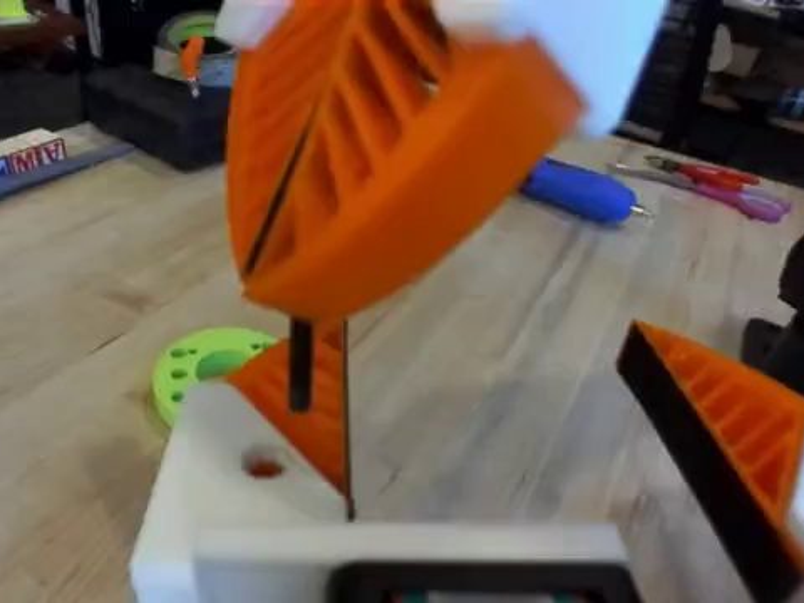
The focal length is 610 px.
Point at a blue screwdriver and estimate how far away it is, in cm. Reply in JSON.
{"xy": [588, 193], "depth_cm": 63.1}
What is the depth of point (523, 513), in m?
0.345
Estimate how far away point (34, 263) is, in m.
0.482
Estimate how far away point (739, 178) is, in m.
0.781
